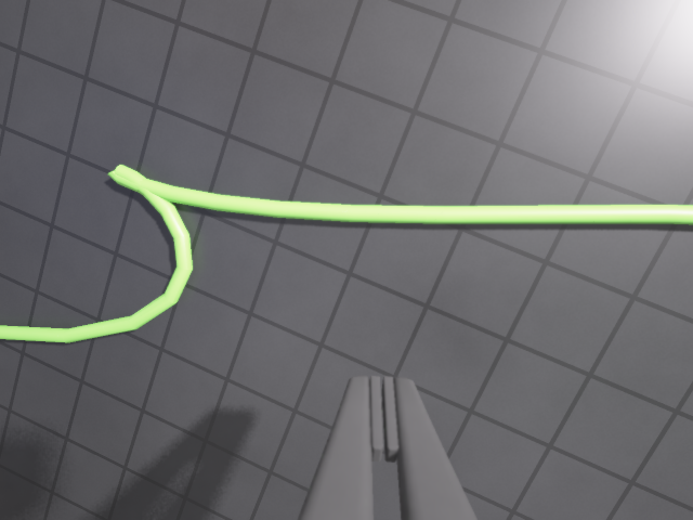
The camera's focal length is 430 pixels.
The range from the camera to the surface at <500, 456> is 17.5 centimetres.
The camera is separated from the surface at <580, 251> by 15.8 centimetres.
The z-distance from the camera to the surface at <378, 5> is 15.6 centimetres.
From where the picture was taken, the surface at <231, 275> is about 18.3 centimetres away.
